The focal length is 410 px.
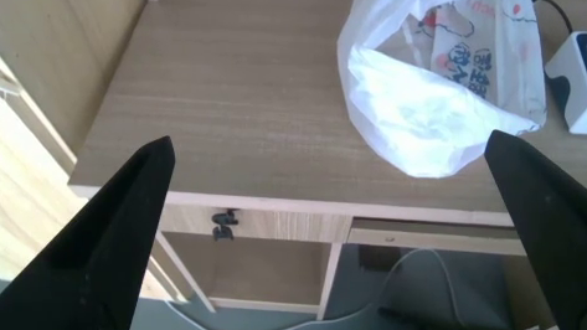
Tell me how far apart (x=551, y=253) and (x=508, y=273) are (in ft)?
3.858

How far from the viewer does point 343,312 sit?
1082 millimetres

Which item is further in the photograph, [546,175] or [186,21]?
[186,21]

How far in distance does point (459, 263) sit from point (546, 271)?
3.800 ft

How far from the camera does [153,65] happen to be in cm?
55.7

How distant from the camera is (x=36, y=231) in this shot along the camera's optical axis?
71.5cm

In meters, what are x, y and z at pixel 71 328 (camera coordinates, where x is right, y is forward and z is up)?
(-0.042, 0.076, -0.031)

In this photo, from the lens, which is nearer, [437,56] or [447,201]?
[447,201]

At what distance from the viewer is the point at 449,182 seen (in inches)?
18.20

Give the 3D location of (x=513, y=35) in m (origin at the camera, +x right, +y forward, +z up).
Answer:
(0.268, 0.507, 0.158)

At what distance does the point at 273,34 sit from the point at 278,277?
61.7 cm

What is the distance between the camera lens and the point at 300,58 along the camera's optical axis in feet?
1.869

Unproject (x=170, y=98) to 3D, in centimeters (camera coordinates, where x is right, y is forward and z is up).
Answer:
(-15.8, 52.4, 8.4)

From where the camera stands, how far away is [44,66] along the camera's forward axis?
1.453 feet

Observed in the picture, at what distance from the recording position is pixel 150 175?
0.370 feet

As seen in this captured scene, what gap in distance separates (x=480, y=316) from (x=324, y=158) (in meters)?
0.850

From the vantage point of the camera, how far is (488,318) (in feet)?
3.525

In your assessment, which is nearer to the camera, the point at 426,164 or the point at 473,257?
the point at 426,164

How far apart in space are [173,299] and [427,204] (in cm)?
77.4

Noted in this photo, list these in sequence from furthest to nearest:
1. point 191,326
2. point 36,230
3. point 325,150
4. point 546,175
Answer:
1. point 191,326
2. point 36,230
3. point 325,150
4. point 546,175

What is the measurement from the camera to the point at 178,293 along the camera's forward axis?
3.321 ft

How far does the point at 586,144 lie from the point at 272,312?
0.823m

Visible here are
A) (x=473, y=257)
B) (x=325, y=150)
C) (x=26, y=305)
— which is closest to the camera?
(x=26, y=305)
